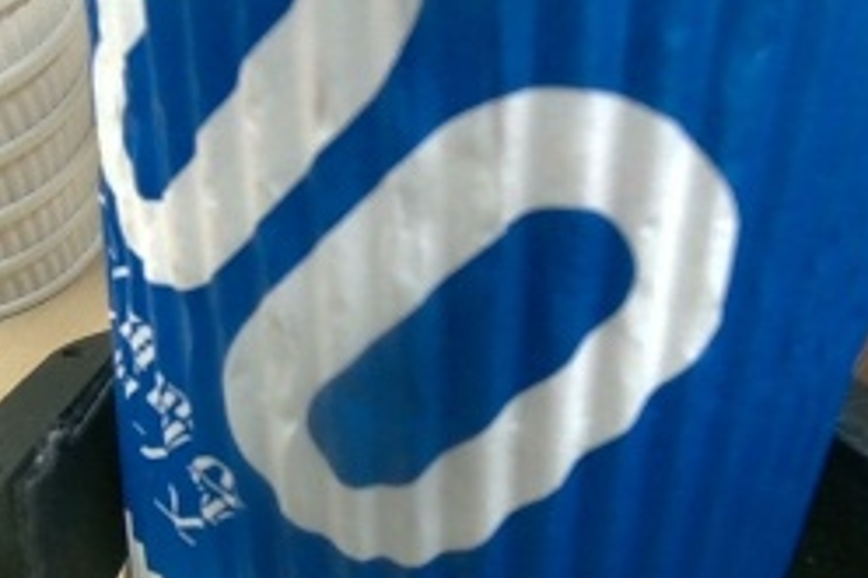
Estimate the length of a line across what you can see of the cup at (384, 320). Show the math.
True size ≈ 5.4 cm
Endpoints: (113, 320), (866, 320)
Apparent size = 866 − 113 = 753 px
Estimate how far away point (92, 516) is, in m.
0.075
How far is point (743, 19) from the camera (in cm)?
3.9
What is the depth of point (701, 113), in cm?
4.2
